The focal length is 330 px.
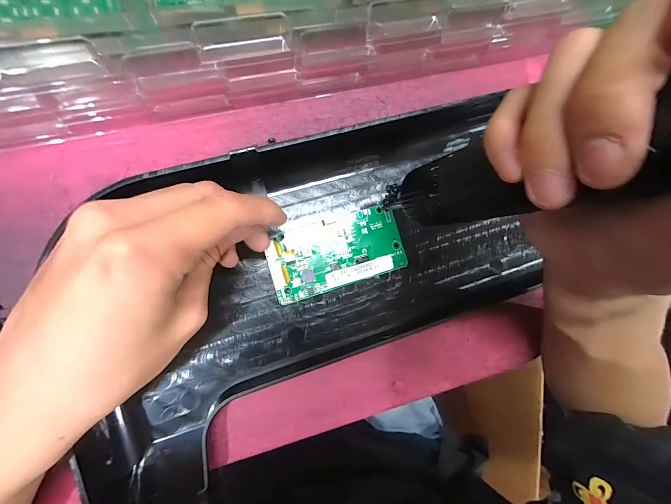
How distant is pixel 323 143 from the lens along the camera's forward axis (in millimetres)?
228

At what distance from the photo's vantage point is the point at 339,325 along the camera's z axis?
23.1cm

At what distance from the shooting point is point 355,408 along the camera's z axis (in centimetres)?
23.4

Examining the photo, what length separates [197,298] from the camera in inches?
5.90

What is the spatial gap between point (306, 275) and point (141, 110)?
0.508ft

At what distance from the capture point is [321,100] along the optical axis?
24.3cm

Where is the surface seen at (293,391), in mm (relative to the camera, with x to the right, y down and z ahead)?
(-29, 98, 230)

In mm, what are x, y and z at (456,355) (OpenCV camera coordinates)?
(92, 78, 248)

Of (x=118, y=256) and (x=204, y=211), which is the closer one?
(x=118, y=256)

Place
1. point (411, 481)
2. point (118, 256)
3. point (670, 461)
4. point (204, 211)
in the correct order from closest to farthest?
point (118, 256) < point (204, 211) < point (670, 461) < point (411, 481)

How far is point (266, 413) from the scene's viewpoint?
0.734 ft

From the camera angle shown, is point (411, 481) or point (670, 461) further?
point (411, 481)

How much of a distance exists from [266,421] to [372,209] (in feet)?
0.539

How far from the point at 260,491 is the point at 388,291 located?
0.227 meters

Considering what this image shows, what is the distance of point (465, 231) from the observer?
252 mm

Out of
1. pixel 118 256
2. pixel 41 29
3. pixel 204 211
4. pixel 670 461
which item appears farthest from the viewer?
pixel 670 461

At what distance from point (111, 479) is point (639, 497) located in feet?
1.026

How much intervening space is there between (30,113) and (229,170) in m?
0.113

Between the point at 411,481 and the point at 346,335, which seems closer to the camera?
the point at 346,335

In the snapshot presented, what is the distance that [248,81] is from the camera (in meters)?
0.218

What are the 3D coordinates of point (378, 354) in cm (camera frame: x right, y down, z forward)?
(3.2, 7.6, 24.1)

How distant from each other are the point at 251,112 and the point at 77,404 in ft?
0.644

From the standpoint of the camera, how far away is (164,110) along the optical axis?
0.724ft
